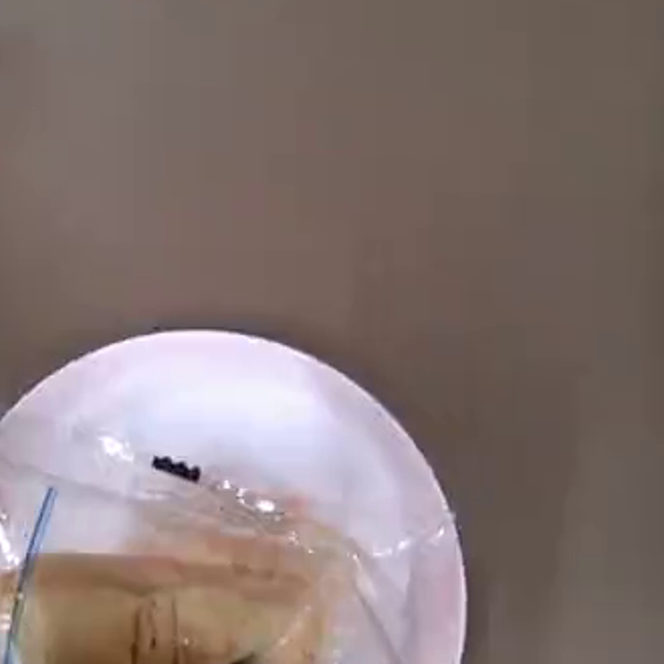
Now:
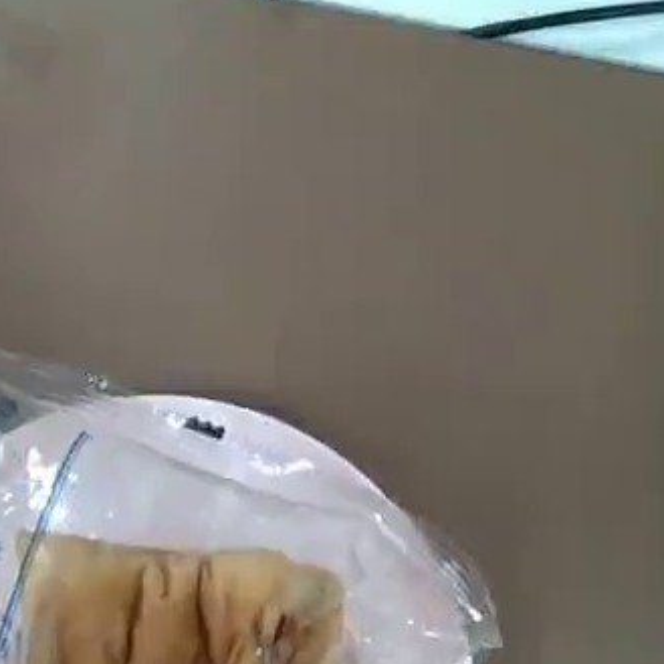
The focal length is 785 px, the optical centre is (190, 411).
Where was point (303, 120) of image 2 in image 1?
[241, 69]
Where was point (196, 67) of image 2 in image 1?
[137, 38]
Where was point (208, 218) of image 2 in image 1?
[172, 175]
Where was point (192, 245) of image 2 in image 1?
[162, 201]
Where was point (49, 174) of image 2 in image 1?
[25, 160]
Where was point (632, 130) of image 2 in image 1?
[537, 25]
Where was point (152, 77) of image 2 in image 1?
[100, 55]
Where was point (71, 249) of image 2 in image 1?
[58, 224]
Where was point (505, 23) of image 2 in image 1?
out of view
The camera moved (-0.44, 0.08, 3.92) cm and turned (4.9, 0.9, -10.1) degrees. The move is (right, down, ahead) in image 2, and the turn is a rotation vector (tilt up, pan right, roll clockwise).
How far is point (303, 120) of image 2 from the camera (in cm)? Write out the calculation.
Match in image 1: (241, 69)
Lens distortion: small
Without the rotation = (241, 69) rotated by (-4.9, -0.9, 10.1) degrees = (279, 159)
Parallax in y = 159 - 120 = 39 px
Pixels from centre = 159 - 411 = -252 px
Depth = (focal length * move down - pixels from centre * move ahead) / parallax = (785 * 0.08 - (-252) * 3.92) / 39 = (62.8 - (-987.84)) / 39 = 1050.64 / 39 = 26.9 cm
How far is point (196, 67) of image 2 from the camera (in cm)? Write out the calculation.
Match in image 1: (137, 38)
Lens distortion: small
Without the rotation = (137, 38) rotated by (-4.9, -0.9, 10.1) degrees = (185, 112)
Parallax in y = 112 - 67 = 45 px
Pixels from centre = 112 - 411 = -299 px
Depth = (focal length * move down - pixels from centre * move ahead) / parallax = (785 * 0.08 - (-299) * 3.92) / 45 = (62.8 - (-1172.08)) / 45 = 1234.88 / 45 = 27.4 cm
